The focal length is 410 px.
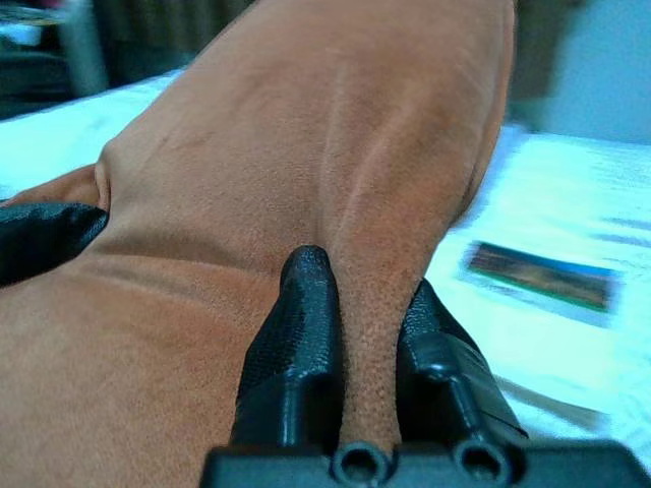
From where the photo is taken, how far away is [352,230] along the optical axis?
7.8 centimetres

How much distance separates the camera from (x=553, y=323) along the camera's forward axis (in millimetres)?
491

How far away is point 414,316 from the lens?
0.07m

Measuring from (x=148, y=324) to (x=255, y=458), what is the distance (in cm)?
6.8

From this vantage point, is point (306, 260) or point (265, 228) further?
point (265, 228)

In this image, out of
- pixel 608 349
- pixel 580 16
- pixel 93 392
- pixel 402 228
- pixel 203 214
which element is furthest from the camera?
pixel 580 16

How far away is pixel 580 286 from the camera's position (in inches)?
21.66

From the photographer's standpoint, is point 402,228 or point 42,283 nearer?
point 402,228

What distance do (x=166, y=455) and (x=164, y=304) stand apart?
0.138 feet

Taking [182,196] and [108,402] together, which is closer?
[108,402]

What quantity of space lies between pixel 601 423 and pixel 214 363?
0.44 m

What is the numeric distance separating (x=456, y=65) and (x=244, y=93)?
0.07 metres

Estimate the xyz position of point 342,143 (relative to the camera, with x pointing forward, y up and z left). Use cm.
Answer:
(10.6, 2.5, -0.5)

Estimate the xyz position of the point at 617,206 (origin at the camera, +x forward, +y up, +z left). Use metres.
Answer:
(0.742, 0.062, -0.530)

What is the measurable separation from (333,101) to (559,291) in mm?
534

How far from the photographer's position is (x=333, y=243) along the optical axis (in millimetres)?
80

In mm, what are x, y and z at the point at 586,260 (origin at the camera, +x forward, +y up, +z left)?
(599, -29, -382)

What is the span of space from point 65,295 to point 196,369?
2.42 inches

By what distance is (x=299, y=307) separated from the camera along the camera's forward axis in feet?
0.22

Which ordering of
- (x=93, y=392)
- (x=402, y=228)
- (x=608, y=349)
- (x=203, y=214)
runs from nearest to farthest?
(x=402, y=228) < (x=93, y=392) < (x=203, y=214) < (x=608, y=349)

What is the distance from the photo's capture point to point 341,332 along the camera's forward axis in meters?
0.07

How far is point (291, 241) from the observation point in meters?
0.11

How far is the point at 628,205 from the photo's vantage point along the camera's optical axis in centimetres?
74.5
